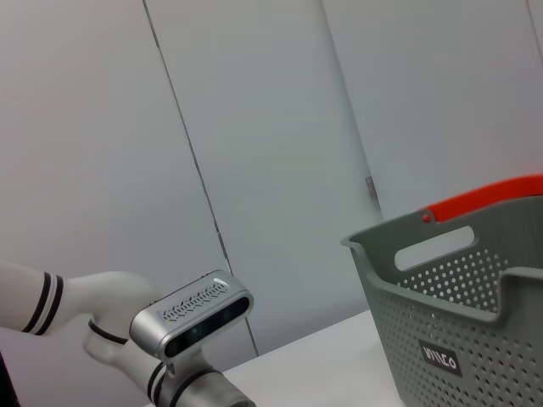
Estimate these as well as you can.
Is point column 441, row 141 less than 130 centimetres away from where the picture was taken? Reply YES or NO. YES.
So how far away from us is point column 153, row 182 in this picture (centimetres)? 89.3 centimetres.
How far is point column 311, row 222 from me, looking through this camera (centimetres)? 94.5 centimetres.
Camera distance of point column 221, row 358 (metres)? 0.921 metres.
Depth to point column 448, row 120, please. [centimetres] 73.1 centimetres.
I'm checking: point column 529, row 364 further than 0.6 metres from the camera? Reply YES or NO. NO.
